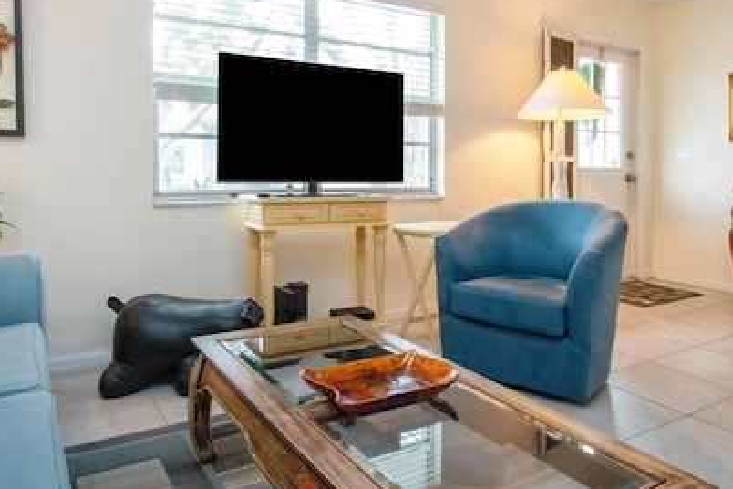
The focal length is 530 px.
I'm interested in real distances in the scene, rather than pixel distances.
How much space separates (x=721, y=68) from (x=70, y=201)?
499 cm

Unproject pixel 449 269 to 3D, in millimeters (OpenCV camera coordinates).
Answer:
(381, 107, 2587)

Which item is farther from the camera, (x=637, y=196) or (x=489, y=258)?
(x=637, y=196)

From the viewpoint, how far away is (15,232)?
2282 mm

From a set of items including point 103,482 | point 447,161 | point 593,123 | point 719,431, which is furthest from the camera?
point 593,123

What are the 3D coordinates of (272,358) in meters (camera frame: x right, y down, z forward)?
(-0.28, 0.33, 1.57)

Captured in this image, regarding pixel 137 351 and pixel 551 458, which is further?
pixel 137 351

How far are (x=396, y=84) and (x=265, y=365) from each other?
6.79ft

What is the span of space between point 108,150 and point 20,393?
154 cm

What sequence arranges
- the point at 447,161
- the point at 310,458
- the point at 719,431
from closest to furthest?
the point at 310,458, the point at 719,431, the point at 447,161

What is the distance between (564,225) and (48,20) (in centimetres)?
264

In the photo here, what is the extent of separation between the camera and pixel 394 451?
114 centimetres

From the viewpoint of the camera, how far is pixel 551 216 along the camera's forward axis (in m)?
2.75

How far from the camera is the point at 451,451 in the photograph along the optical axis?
1186 millimetres

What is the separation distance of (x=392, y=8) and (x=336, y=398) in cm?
279

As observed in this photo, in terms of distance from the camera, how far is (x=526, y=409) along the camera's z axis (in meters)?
1.28

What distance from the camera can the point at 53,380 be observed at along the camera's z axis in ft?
7.84

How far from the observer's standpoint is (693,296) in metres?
4.50

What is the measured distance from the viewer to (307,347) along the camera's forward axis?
66.5 inches

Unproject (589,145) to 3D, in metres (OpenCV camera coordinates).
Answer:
(1.88, -0.87, 4.69)

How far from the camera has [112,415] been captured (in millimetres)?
2071

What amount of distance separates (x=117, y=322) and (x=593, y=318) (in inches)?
79.2

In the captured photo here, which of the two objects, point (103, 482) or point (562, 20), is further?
point (562, 20)
